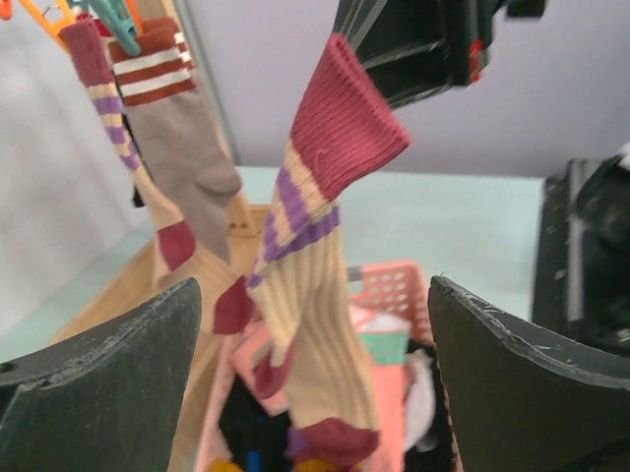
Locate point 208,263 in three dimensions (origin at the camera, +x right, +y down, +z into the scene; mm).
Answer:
(-112, 28, 444)

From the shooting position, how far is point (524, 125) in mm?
729

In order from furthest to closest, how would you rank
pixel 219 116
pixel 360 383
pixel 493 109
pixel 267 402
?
pixel 219 116, pixel 493 109, pixel 267 402, pixel 360 383

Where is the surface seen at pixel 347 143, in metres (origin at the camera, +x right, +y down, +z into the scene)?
(0.014, -0.039, 0.178)

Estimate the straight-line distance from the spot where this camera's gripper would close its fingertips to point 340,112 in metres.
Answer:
0.079

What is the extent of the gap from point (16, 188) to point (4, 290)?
155 mm

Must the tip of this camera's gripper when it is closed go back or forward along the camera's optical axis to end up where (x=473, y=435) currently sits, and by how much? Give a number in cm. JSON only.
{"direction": "back", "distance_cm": 4.4}

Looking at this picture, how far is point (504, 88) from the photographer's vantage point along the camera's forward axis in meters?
0.707

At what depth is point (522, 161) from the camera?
30.15 inches

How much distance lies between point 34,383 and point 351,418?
0.280 meters

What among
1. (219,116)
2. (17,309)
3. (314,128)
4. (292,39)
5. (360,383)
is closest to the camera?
(314,128)

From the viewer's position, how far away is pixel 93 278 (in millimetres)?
714

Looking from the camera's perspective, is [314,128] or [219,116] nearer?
[314,128]

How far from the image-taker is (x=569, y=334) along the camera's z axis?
1.472 feet

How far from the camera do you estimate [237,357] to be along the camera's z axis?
41.9cm

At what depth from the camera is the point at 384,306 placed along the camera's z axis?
49.3 cm

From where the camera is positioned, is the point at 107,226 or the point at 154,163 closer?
the point at 154,163

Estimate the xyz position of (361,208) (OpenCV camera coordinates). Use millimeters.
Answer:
(81, -47, 729)

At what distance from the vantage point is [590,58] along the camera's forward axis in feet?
2.073

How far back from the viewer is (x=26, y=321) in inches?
25.69

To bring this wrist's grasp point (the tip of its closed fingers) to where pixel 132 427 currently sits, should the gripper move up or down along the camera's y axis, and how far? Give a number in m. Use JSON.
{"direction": "down", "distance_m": 0.024}

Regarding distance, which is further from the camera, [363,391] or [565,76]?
[565,76]

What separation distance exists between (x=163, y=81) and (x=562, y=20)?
0.582m

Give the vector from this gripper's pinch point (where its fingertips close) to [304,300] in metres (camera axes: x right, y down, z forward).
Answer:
(-0.006, 0.017, 0.085)

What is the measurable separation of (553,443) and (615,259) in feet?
1.530

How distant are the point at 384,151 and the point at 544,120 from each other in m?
0.668

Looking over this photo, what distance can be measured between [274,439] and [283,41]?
0.715 meters
